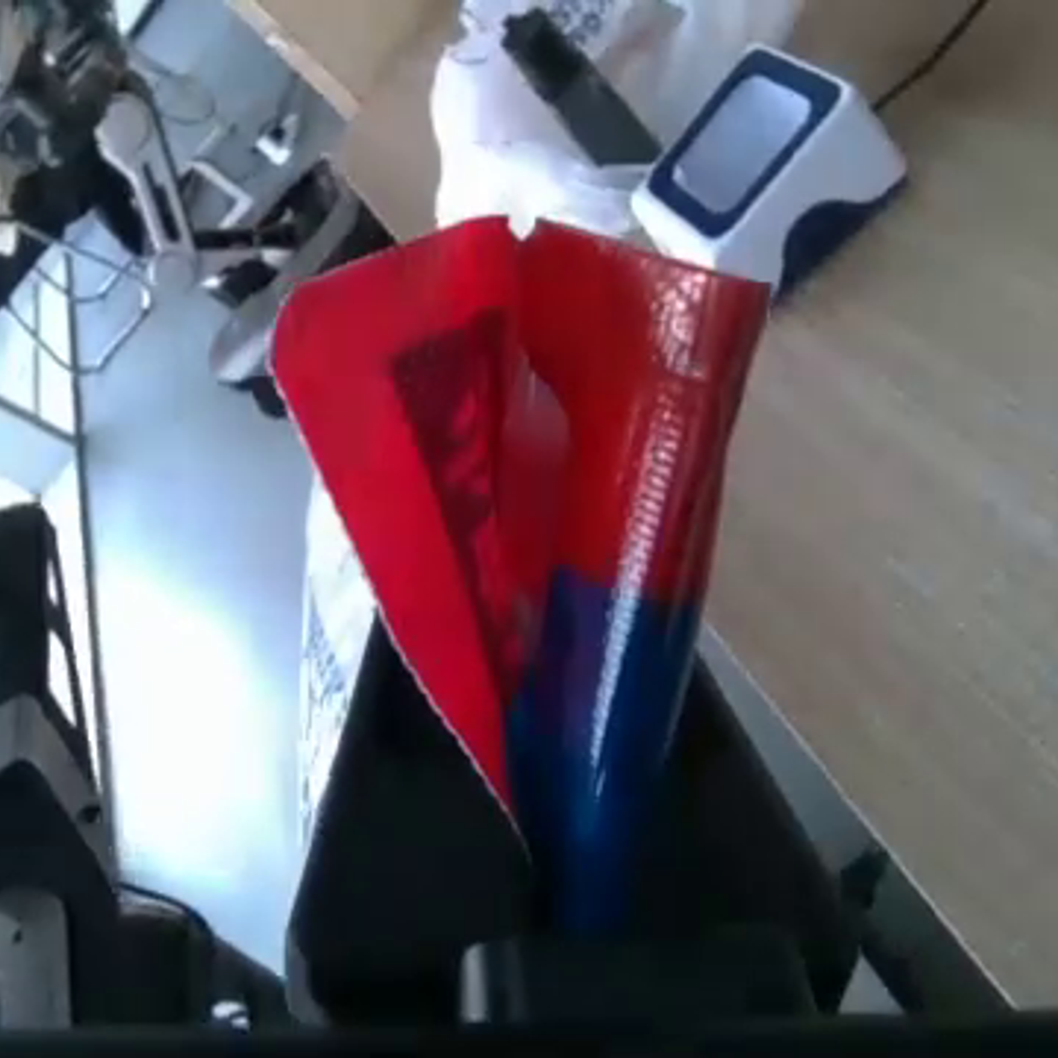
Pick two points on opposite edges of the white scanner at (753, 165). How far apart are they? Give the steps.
True size ≈ 10.4 cm
Edges: (693, 118), (845, 239)
Size in the image = √((845 - 693)² + (239 - 118)²) = 194 px
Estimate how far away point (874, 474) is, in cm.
42.7
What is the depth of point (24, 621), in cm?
63.3
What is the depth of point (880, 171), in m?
0.474
